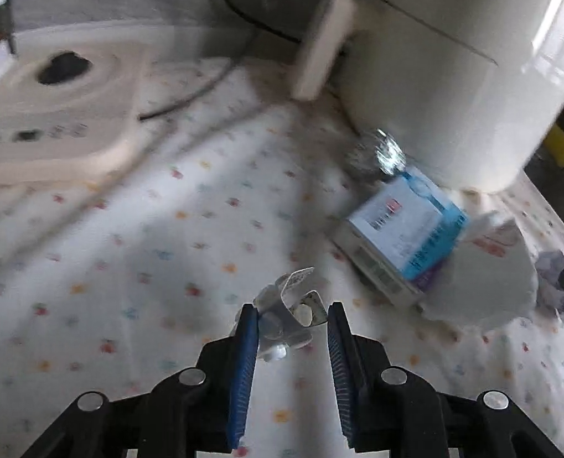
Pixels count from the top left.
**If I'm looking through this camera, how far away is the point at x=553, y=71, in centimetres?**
19.6

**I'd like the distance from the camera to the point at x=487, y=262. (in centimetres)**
17.6

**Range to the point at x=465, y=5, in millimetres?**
181

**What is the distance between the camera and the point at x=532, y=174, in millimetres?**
477

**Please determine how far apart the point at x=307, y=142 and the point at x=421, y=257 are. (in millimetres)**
146

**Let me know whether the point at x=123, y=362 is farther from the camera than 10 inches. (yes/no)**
No.

